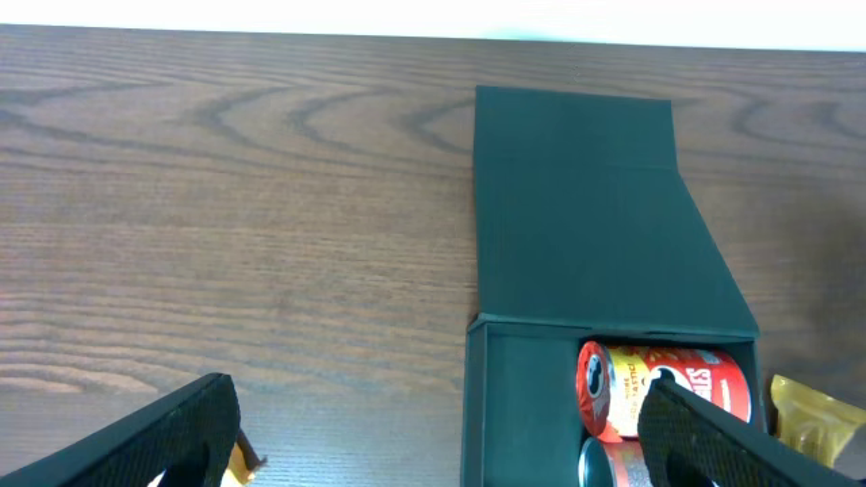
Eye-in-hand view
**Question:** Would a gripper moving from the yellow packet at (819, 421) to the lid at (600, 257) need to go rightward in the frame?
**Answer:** no

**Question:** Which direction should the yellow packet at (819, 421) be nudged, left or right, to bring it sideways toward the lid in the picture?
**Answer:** left

